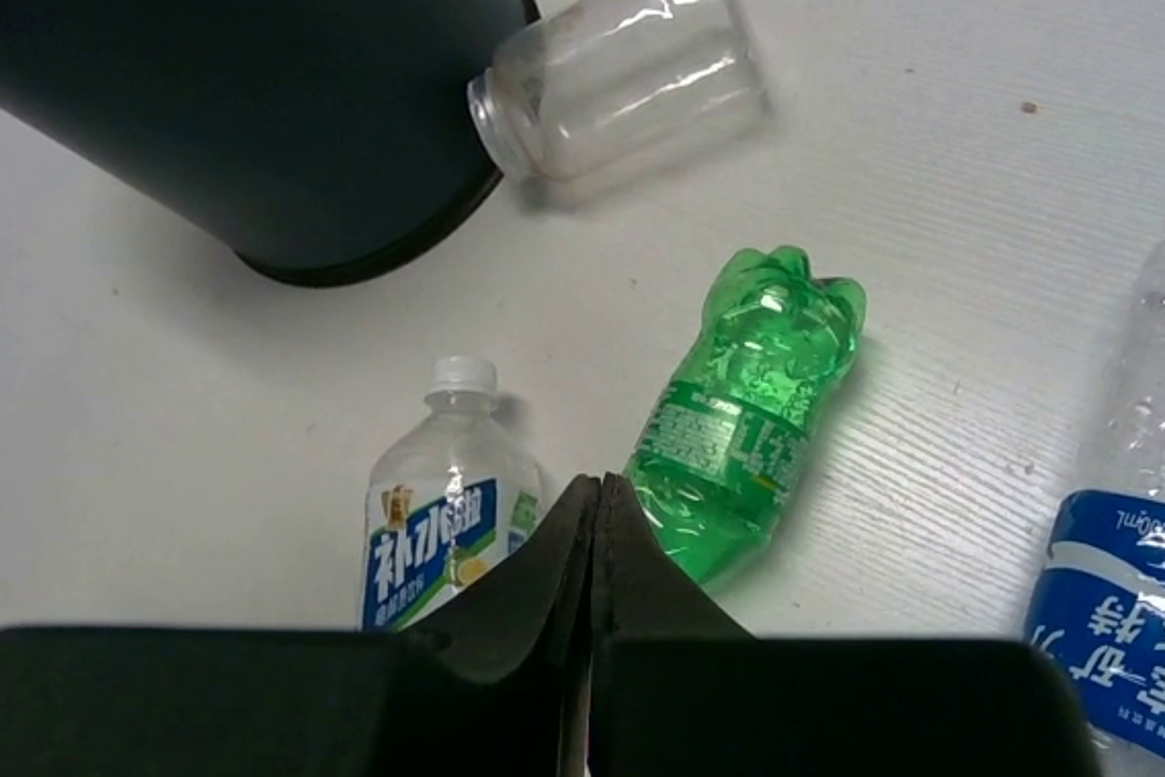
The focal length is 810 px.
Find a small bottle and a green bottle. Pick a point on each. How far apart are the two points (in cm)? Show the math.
Small bottle: pixel (456, 493), depth ~ 30.9 cm
Green bottle: pixel (720, 452), depth ~ 28.4 cm
Offset across the image ~ 10.0 cm
Depth offset = 30.9 - 28.4 = 2.5 cm
Straight-line distance = sqrt(offset across the image**2 + depth offset**2) = sqrt(10.0**2 + 2.5**2) = 10.3 cm
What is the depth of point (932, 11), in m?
0.369
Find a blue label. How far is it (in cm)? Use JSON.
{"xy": [1157, 609], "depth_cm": 22.1}
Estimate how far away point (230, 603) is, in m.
0.408
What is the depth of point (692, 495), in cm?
28.9
